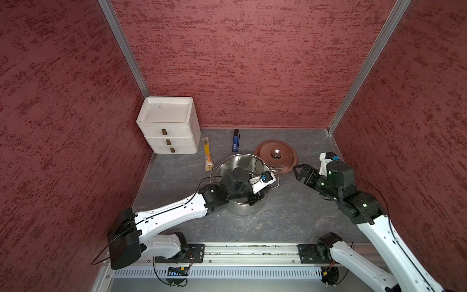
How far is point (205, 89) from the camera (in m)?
1.027
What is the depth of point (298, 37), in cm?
81.5
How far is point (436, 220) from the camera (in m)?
0.602
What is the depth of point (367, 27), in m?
0.789
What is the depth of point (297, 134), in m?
1.210
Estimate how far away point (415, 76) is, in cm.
67.9
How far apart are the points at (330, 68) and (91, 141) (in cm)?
114.4
